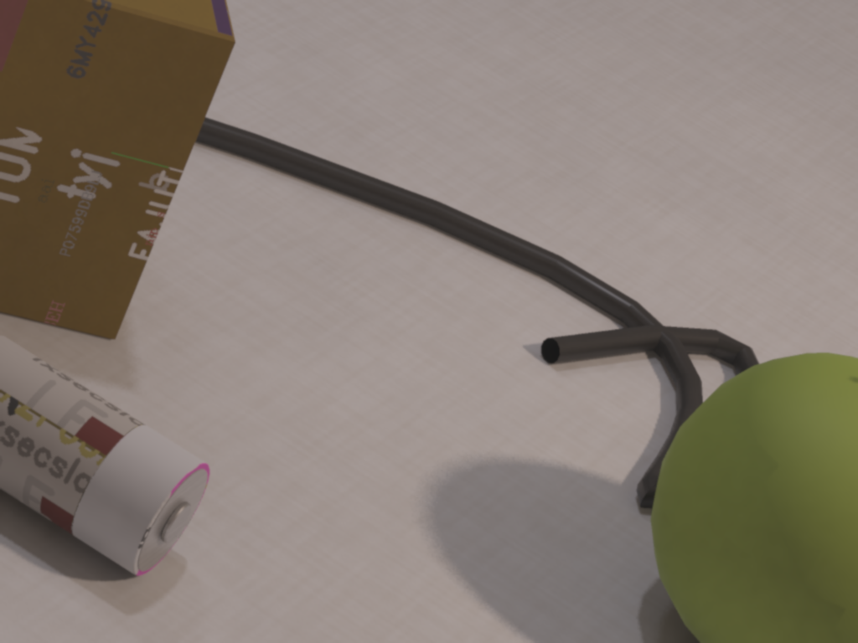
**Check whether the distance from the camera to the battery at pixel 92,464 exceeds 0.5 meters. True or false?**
true

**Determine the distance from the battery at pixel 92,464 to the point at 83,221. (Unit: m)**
0.081 meters

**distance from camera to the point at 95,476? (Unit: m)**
0.630 meters

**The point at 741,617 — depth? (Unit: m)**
0.667 meters

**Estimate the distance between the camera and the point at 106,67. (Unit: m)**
0.675 meters

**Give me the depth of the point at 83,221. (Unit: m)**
0.694 meters

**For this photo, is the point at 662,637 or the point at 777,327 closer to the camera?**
the point at 662,637

